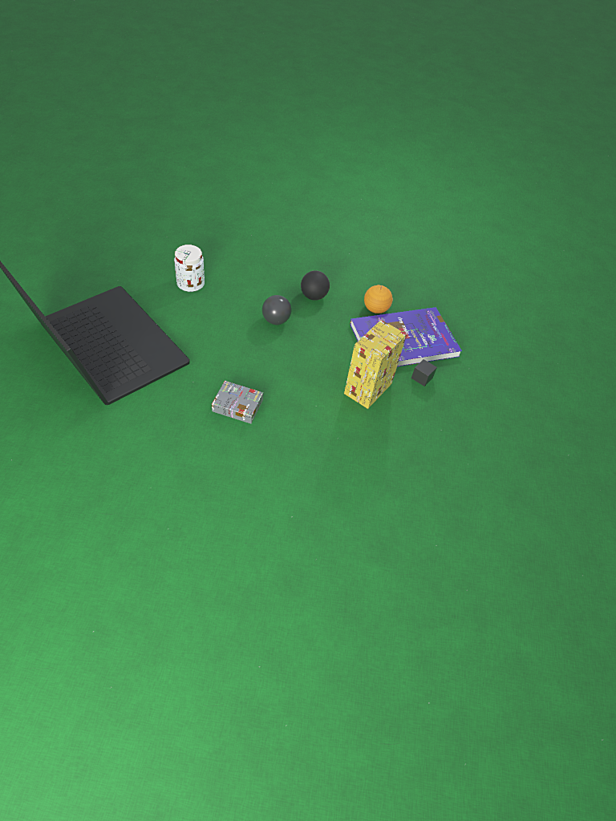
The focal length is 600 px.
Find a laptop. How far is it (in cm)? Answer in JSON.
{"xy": [110, 341], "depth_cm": 136.7}
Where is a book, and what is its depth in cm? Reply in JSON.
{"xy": [420, 333], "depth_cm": 146.7}
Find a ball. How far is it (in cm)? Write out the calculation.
Location: (314, 285)
Edges: (304, 295), (325, 275)
Size in the image = sqrt((325 - 304)**2 + (295 - 275)**2) = 29 px
Real size ~ 7.1 cm
Distance from the camera = focal length * real size / size in the image = 600 * 7.1 / 29 = 146.9 cm
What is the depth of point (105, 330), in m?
1.387
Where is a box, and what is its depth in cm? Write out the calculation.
Location: (237, 402)
Edges: (217, 395), (258, 408)
Size in the image = sqrt((258 - 217)**2 + (408 - 395)**2) = 43 px
Real size ~ 9.4 cm
Distance from the camera = focal length * real size / size in the image = 600 * 9.4 / 43 = 131.2 cm
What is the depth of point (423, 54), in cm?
257.6
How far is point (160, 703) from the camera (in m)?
0.928
